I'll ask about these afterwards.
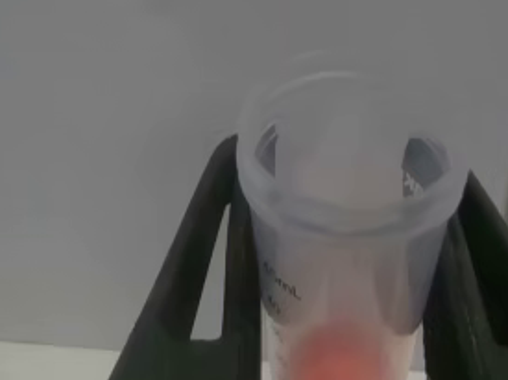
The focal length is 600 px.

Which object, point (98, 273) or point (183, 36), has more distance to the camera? point (98, 273)
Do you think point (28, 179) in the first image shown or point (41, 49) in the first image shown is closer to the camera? point (41, 49) in the first image shown
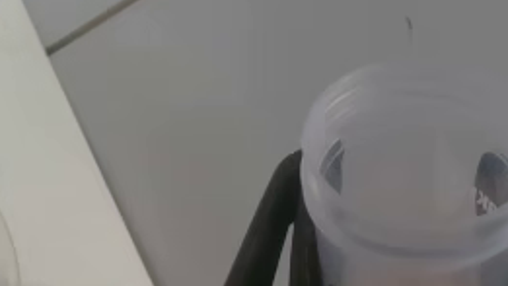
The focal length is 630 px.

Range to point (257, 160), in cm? around 33.7 cm
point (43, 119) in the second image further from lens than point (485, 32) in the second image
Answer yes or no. yes
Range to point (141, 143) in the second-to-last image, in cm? around 33.1 cm
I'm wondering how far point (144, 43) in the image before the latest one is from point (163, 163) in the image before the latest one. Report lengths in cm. around 7.2 cm
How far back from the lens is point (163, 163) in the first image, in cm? around 33.7 cm
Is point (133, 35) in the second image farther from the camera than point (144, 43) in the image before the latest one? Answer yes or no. yes
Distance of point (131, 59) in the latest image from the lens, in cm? around 36.2 cm
